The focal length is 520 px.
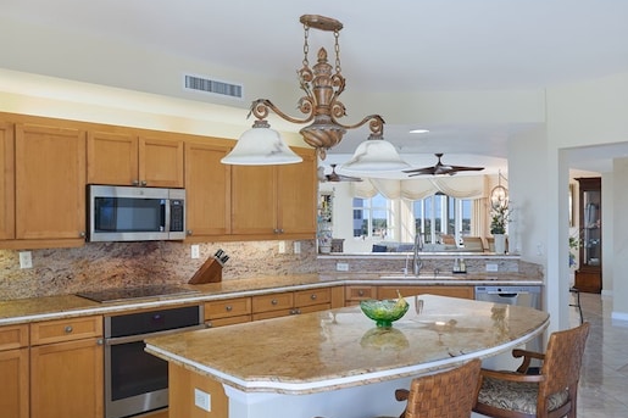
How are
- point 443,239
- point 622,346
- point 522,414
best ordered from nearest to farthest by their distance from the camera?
point 522,414
point 622,346
point 443,239

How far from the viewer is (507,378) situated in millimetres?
2354

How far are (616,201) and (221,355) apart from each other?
757 centimetres

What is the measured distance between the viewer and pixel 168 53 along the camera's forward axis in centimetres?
376

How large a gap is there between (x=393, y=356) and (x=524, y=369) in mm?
1155

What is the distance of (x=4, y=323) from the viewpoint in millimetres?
2983

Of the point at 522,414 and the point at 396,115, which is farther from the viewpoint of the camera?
the point at 396,115

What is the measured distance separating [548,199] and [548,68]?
1.30 metres

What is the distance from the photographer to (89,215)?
12.0ft

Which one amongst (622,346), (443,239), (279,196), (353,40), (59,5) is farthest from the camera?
(443,239)

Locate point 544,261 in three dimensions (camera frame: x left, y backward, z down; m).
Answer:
(-2.19, -4.97, 0.50)

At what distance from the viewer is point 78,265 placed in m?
3.91

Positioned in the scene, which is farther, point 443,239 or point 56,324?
point 443,239

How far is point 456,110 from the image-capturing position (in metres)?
5.01

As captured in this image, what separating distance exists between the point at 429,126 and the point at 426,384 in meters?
3.77

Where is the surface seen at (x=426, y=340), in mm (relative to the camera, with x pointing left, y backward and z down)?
(-504, -2340, 593)

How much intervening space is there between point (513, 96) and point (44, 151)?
404cm

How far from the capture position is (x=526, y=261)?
5.28 m

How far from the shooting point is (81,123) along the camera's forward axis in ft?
12.0

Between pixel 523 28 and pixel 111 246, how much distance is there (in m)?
3.37

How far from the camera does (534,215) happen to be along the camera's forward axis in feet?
17.0

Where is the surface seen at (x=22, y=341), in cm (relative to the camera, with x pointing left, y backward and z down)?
(174, -305, 79)

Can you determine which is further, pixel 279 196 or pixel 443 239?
pixel 443 239
